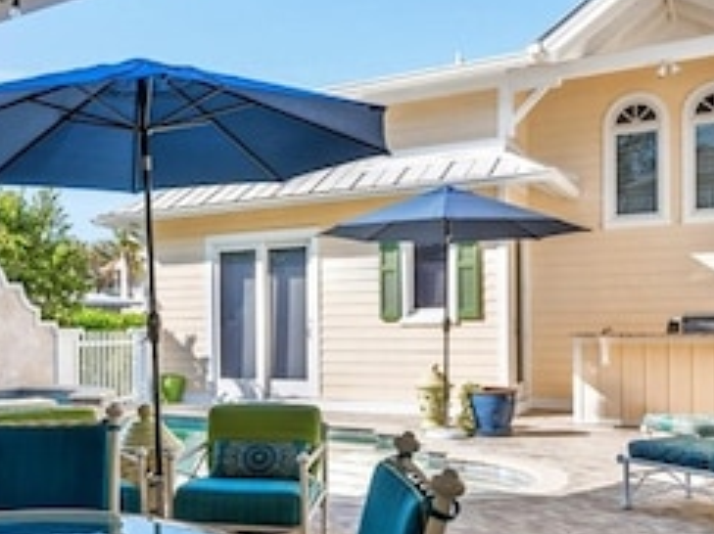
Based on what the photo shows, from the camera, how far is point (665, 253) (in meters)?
10.1

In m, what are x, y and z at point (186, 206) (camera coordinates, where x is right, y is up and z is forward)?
(-2.17, 0.73, 10.73)

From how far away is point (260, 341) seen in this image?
10.9m

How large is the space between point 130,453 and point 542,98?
7.42 meters

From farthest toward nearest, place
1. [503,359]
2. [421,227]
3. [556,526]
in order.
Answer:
[503,359] > [421,227] > [556,526]

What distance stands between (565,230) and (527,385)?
10.4ft

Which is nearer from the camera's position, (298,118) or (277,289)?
(298,118)

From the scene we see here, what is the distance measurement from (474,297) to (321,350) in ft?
6.73

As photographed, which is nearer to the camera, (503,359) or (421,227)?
(421,227)

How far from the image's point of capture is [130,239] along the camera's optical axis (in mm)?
18333

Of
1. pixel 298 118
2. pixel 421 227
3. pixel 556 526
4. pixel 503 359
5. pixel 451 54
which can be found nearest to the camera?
pixel 298 118

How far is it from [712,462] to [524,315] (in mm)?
5336

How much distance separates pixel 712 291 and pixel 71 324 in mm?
8785

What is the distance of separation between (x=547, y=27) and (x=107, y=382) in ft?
23.7

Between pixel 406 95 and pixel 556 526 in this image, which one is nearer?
pixel 556 526

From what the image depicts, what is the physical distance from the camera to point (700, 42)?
30.6 ft

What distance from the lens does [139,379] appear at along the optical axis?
12.0 metres

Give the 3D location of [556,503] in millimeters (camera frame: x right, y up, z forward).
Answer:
(1296, -1581, 5734)

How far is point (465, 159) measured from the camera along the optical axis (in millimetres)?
9934

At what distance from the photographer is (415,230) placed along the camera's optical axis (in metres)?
7.70

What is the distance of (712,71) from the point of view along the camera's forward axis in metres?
10.2

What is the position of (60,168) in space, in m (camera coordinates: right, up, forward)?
(-1.42, 0.46, 4.03)

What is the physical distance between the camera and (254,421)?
4.73 m
